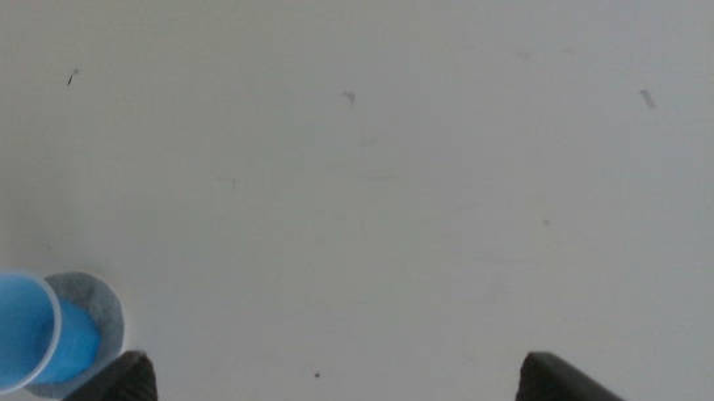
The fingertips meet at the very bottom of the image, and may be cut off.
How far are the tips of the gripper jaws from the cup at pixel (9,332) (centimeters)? 33.5 cm.
